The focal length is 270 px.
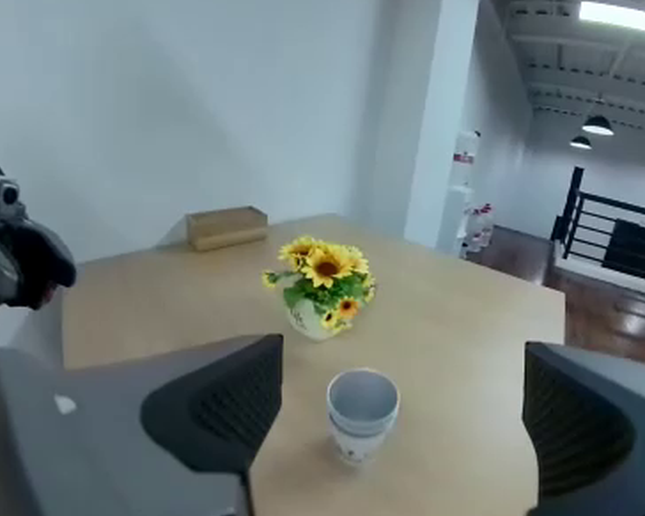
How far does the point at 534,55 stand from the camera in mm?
2374

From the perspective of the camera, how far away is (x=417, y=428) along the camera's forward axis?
1.095ft

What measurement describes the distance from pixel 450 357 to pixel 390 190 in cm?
103.8

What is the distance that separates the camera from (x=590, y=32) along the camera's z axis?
3.879 ft

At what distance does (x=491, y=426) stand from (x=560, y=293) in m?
0.57

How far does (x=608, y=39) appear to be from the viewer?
3.532 feet

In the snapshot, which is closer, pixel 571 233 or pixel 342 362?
pixel 342 362

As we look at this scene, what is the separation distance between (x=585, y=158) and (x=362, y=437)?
5.37 metres

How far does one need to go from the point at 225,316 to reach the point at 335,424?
357mm

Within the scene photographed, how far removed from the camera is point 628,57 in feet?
3.86

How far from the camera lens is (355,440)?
25.6 cm

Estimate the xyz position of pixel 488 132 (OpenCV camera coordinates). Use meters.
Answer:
(1.888, -1.458, 2.481)

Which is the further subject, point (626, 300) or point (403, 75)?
point (626, 300)

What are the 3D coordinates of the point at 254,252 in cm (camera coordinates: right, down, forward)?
(-20.6, -1.4, 83.3)

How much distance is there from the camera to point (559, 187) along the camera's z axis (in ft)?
11.19

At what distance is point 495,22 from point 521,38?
1.831 feet

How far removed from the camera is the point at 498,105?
246.8 cm

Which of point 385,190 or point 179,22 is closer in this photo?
point 179,22

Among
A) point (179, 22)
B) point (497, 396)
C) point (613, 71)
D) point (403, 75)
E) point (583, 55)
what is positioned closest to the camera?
point (497, 396)

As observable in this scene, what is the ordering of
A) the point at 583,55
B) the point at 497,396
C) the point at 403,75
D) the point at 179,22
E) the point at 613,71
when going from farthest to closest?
the point at 583,55
the point at 613,71
the point at 403,75
the point at 179,22
the point at 497,396

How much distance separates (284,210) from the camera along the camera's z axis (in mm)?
1101

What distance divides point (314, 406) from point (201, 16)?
0.98 m

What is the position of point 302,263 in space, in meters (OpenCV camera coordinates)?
(-0.033, 0.009, 0.444)
